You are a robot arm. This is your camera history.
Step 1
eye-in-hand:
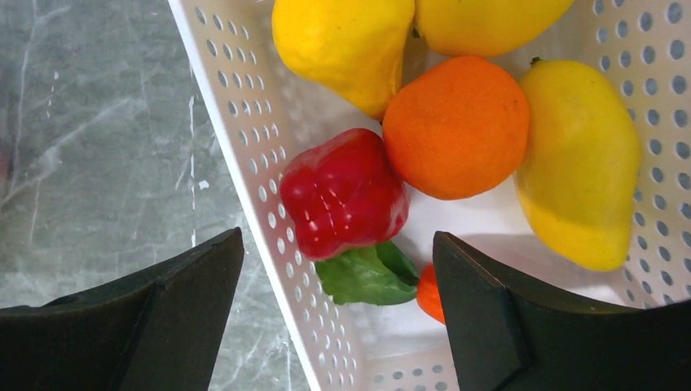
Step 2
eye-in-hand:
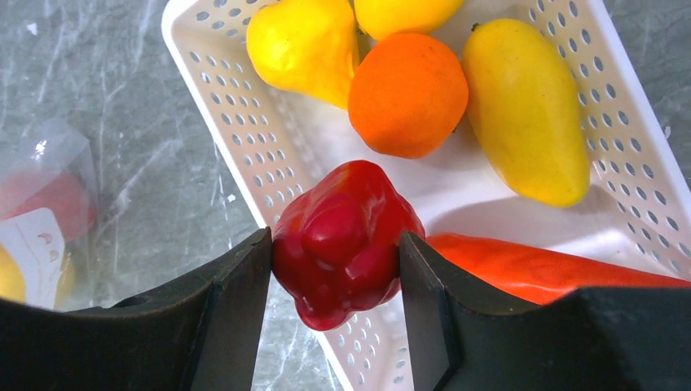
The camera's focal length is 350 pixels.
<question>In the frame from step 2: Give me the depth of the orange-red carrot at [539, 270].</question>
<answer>~196 millimeters</answer>
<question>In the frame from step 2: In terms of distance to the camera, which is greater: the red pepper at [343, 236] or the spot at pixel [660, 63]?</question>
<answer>The spot at pixel [660, 63]</answer>
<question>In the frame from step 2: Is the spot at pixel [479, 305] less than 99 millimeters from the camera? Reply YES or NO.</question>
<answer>YES</answer>
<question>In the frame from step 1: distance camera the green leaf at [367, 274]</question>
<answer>~240 millimeters</answer>
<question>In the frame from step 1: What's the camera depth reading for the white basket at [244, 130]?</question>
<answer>~180 millimeters</answer>
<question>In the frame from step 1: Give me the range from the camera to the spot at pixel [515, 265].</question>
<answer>~250 millimeters</answer>
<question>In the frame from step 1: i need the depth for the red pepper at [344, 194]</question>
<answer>~164 millimeters</answer>
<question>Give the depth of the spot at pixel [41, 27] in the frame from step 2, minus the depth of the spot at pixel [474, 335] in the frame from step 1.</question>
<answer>236 millimeters</answer>
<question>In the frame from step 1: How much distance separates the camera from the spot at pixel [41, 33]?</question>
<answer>~243 millimeters</answer>
